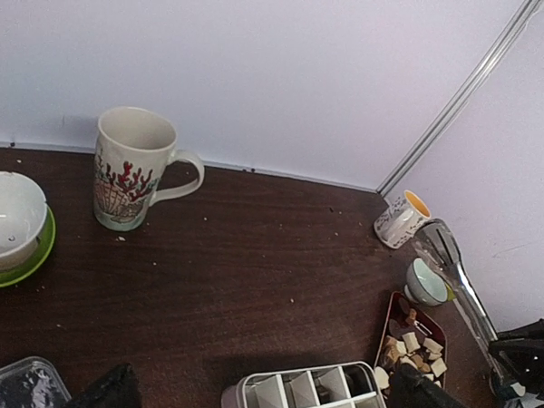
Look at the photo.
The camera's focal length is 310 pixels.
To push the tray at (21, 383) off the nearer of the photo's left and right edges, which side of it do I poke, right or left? Right
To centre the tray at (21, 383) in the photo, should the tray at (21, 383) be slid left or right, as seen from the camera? Right
